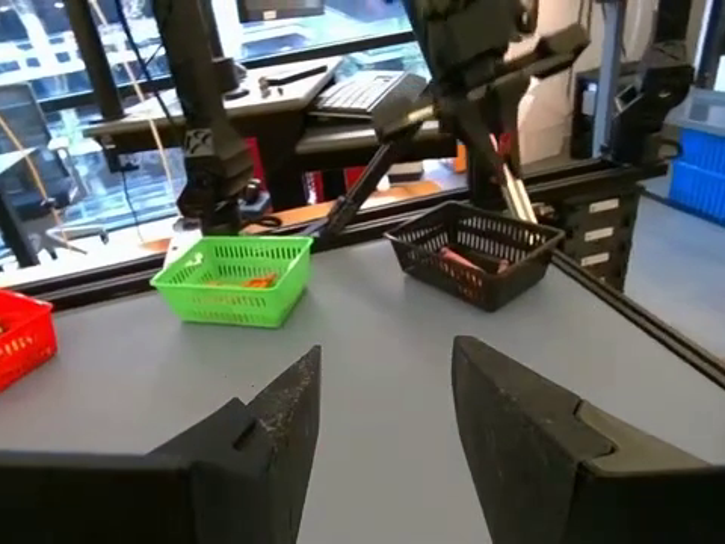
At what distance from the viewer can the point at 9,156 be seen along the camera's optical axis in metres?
2.112

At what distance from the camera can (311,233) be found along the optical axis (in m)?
0.655

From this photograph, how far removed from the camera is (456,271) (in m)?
0.498

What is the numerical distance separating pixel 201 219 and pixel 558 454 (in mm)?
589

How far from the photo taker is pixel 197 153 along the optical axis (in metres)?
0.560

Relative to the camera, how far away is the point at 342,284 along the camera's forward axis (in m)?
0.571

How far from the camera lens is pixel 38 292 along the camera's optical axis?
2.045 ft

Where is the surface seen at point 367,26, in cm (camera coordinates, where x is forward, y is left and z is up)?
(302.5, -2.7, 151.6)

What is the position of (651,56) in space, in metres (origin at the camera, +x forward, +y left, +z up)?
(0.642, -0.365, 0.273)

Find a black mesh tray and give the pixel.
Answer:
(473, 253)

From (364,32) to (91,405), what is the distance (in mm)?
3070

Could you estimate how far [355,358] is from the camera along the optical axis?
1.480 ft

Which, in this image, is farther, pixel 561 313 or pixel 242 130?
pixel 242 130

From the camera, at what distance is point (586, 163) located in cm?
75.9

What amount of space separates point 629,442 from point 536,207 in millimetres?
689

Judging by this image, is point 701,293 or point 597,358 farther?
point 701,293

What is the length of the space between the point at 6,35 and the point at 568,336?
3.285 metres

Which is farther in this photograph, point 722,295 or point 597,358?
point 722,295
